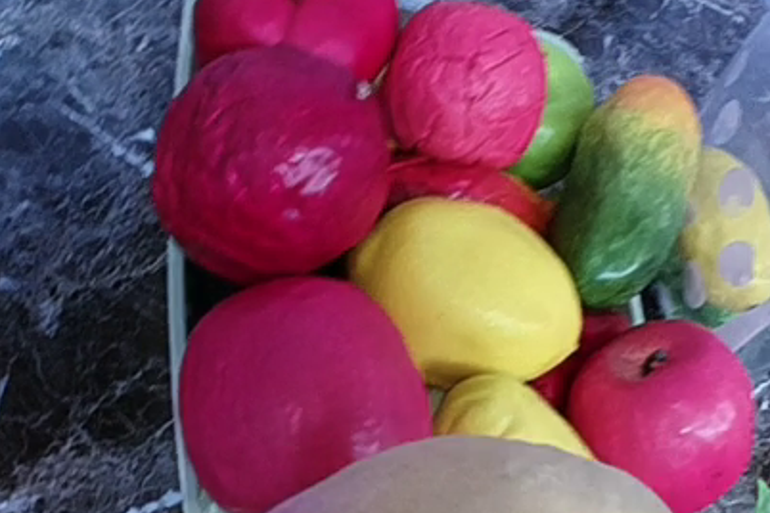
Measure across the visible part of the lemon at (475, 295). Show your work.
True size: about 7.3 cm
Opposite edges: (407, 203), (535, 376)
Apparent size = sqrt((535 - 407)^2 + (376 - 203)^2) = 215 px
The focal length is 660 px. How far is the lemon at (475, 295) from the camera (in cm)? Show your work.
Distance = focal length * true size / apparent size = 660 * 7.3 / 215 = 22.4 cm
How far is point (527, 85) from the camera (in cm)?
23.2
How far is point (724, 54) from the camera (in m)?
0.607
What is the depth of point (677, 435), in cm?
21.8
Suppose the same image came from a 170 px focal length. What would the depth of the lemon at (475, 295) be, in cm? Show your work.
Distance = focal length * true size / apparent size = 170 * 7.3 / 215 = 5.8 cm
